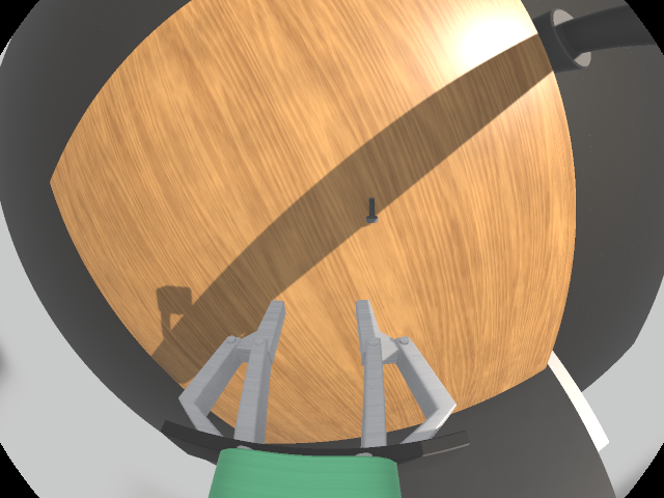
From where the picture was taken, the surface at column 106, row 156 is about 8 in away.
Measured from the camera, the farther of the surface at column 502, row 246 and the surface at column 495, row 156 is the surface at column 502, row 246.
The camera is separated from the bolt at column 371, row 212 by 9 in.
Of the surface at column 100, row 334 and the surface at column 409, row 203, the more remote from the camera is the surface at column 100, row 334.
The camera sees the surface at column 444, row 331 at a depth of 12 in.
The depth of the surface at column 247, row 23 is 6 in.
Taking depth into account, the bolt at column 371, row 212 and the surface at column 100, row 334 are 110 in apart.
